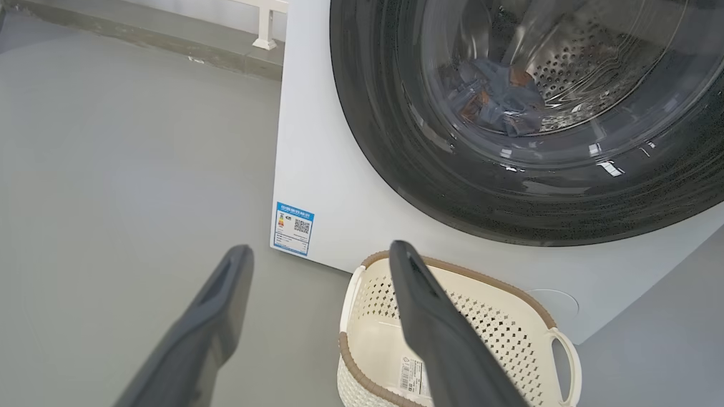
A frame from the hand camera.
The white washing machine @ (318, 157) appears at a camera distance of 18.3 inches.
The washing machine door @ (389, 157) appears at a camera distance of 16.1 inches.
The spot at (518, 347) appears at a camera distance of 20.3 inches.
The clothes @ (496, 99) appears at a camera distance of 15.9 inches.
The spot at (296, 355) appears at a camera distance of 19.4 inches.
The spot at (405, 46) appears at a camera distance of 14.2 inches.
The distance from the camera to the spot at (349, 212) exceeds that to the spot at (636, 33) by 7.2 inches.
